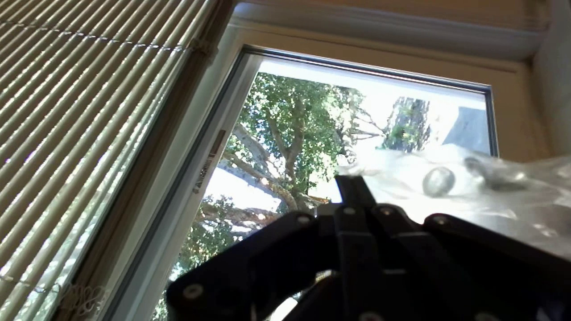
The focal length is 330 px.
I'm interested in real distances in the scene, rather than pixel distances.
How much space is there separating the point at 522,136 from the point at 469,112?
0.271 ft

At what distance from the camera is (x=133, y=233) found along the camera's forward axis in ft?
1.054

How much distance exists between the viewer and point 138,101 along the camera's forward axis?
0.396 meters

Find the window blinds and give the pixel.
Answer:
(89, 115)

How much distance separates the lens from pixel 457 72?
0.470 metres

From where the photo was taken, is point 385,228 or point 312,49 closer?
point 385,228

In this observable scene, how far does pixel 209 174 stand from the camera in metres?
0.414

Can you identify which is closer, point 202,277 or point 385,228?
point 202,277

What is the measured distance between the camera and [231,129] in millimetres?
453

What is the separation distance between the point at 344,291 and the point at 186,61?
0.405 m

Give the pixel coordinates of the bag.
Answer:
[482,191]

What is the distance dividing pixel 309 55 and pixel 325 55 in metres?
0.024

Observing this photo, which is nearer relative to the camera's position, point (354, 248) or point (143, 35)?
point (354, 248)

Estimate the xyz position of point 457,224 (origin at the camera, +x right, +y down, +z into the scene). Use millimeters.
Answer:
(60, 22, 116)

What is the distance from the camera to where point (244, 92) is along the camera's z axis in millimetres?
487

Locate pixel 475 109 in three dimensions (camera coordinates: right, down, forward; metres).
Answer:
(0.270, -0.076, 0.471)

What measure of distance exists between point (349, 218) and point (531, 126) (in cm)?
40.8

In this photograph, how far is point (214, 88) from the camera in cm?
44.8

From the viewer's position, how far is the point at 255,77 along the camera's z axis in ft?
1.656
